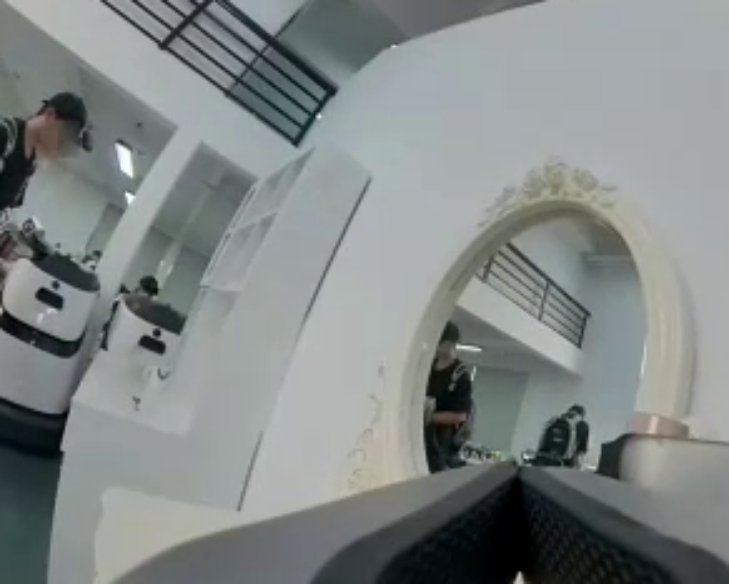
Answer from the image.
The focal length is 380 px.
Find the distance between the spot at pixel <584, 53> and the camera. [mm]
Approximately 793 mm.
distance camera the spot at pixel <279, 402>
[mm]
Approximately 1358 mm.
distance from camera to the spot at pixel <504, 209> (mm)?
Approximately 676 mm.
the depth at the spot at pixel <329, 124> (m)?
Approximately 2.991 m.
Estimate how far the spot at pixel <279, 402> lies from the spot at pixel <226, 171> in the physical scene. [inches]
Approximately 107.6 in.
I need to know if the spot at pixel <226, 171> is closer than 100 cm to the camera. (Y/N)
N.
